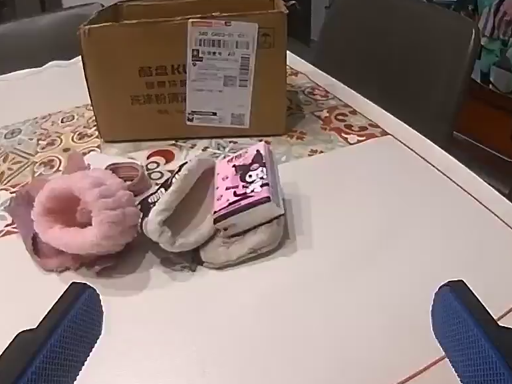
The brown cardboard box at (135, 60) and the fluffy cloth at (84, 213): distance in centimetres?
19.8
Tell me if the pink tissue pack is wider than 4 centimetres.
yes
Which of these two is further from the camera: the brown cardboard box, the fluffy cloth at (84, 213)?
brown cardboard box
